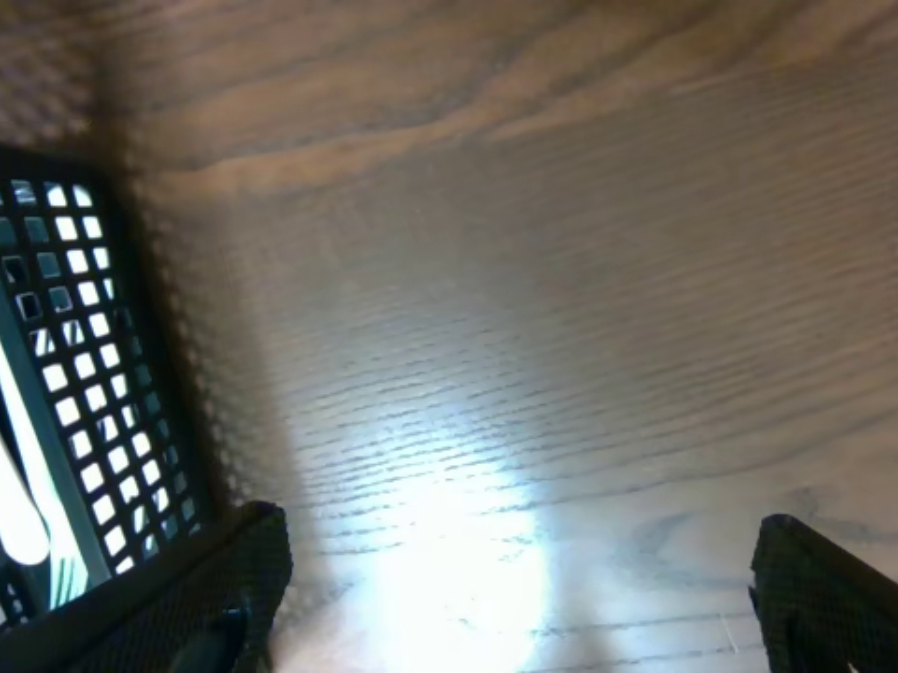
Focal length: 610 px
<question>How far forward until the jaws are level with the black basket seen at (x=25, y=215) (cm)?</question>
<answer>About 12.3 cm.</answer>
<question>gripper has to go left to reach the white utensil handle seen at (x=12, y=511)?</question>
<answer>Yes.</answer>
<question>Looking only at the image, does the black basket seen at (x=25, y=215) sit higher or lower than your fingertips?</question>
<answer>Higher.</answer>
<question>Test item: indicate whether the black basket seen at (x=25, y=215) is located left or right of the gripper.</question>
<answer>Left.</answer>
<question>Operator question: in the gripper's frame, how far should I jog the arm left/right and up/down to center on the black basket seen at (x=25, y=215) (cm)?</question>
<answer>Left: 16.3 cm, then up: 2.4 cm.</answer>
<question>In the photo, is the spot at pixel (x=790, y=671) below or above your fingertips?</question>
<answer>Below.</answer>
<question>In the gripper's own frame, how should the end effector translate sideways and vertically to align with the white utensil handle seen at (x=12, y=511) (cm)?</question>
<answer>Left: 23.0 cm, then down: 11.6 cm.</answer>
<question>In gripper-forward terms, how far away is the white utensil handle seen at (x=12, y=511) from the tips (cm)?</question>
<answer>About 14.1 cm.</answer>
